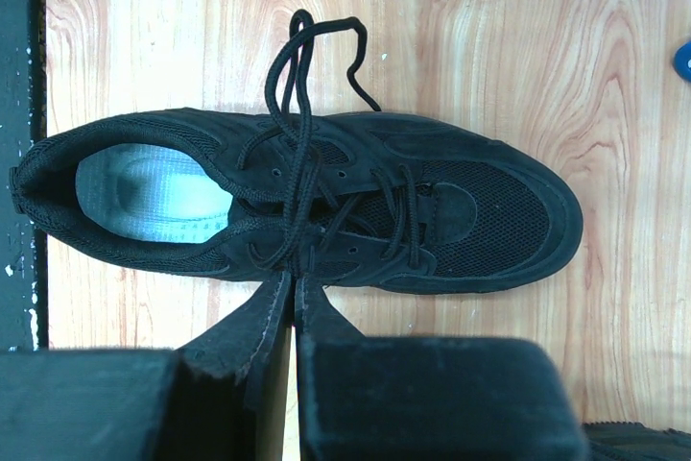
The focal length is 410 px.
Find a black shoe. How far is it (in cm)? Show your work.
Pixel: (378, 199)
Opposite edges: (69, 131), (541, 164)
Span in the image = sqrt((541 - 69)**2 + (164 - 131)**2) = 473 px
Actual span ~ 22.2 cm
Depth = focal length * actual span / span in the image = 410 * 22.2 / 473 = 19.2 cm
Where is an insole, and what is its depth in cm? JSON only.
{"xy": [149, 196], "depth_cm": 23.1}
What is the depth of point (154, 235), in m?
0.229
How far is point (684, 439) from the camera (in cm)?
24.0
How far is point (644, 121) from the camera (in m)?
0.245
